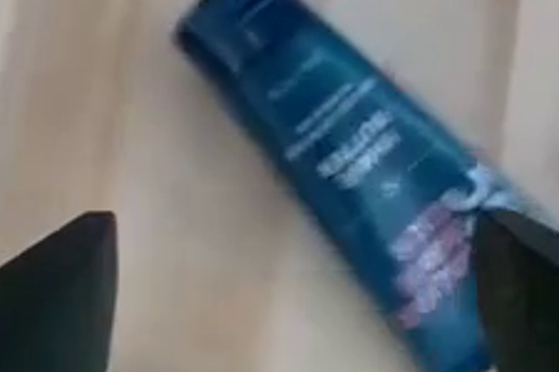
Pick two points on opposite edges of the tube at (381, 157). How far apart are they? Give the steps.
Actual size ≈ 3.6 cm
Endpoints: (308, 212), (436, 118)
Size in the image = √((436 − 308)² + (212 − 118)²) = 159 px
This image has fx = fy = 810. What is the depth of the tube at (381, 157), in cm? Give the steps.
Distance = focal length × actual size / size in the image = 810 × 3.6 / 159 = 18.3 cm
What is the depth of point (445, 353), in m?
0.175
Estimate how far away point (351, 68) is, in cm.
18.5
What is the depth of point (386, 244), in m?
0.176
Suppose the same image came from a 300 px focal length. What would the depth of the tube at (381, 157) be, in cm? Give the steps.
Distance = focal length × actual size / size in the image = 300 × 3.6 / 159 = 6.8 cm
